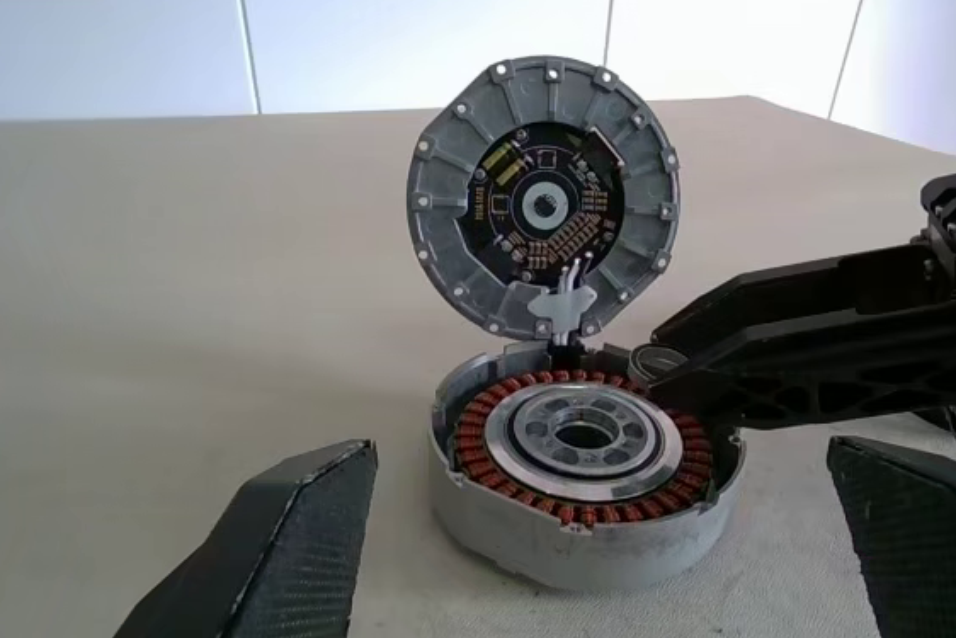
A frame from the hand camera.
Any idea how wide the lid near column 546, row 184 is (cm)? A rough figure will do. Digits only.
8
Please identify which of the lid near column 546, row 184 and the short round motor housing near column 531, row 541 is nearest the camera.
short round motor housing
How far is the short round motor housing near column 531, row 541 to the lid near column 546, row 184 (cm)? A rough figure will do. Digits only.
10
